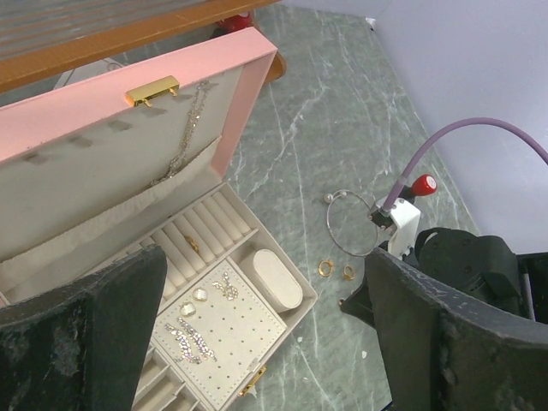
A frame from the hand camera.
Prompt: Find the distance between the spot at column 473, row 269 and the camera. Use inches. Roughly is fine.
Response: 12 inches.

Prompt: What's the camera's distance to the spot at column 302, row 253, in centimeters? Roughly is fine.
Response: Its depth is about 53 centimeters.

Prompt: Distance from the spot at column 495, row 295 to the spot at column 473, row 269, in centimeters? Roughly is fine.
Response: 3 centimeters

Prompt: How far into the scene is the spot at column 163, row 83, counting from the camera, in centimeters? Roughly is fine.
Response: I'd estimate 21 centimeters.

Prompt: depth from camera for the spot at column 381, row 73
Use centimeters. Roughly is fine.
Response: Estimated at 82 centimeters.

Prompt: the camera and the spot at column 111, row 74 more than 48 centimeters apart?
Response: no

